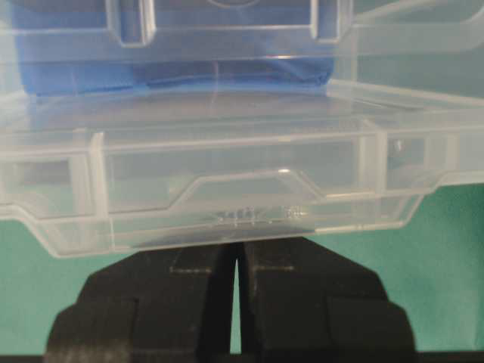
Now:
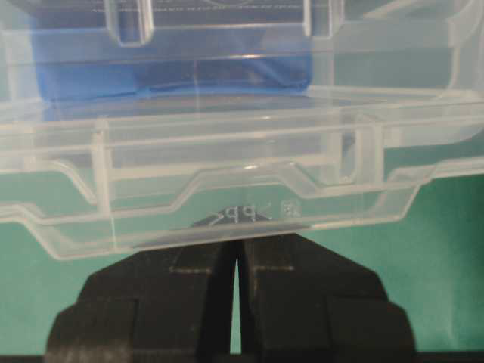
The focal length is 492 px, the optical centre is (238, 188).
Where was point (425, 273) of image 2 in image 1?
[449, 281]
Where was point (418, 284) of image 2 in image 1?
[441, 293]
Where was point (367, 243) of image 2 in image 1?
[387, 250]
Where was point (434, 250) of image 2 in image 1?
[459, 257]
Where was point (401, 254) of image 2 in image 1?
[423, 261]
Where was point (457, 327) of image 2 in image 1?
[480, 336]
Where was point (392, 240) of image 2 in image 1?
[414, 246]
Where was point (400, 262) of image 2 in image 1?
[422, 269]
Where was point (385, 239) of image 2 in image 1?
[407, 245]
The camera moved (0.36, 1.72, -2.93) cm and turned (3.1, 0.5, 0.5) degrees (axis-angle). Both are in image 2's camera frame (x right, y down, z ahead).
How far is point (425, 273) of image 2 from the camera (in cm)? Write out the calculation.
Match in image 1: (449, 281)
Lens distortion: small
Without the rotation = (449, 281) rotated by (-3.1, -0.5, -0.5) degrees = (447, 307)
Disparity in y = 307 − 273 = 34 px
Pixels from centre = 307 − 188 = 119 px
Depth = (focal length × move down − pixels from centre × move ahead) / disparity = (492 × 1.72 − 119 × (-2.93)) / 34 = (846.24 − (-348.67)) / 34 = 1194.91 / 34 = 35.1 cm
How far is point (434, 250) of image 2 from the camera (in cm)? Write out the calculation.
Match in image 1: (459, 257)
Lens distortion: small
Without the rotation = (459, 257) rotated by (-3.1, -0.5, -0.5) degrees = (457, 282)
Disparity in y = 282 − 250 = 32 px
Pixels from centre = 282 − 188 = 94 px
Depth = (focal length × move down − pixels from centre × move ahead) / disparity = (492 × 1.72 − 94 × (-2.93)) / 32 = (846.24 − (-275.42)) / 32 = 1121.66 / 32 = 35.1 cm
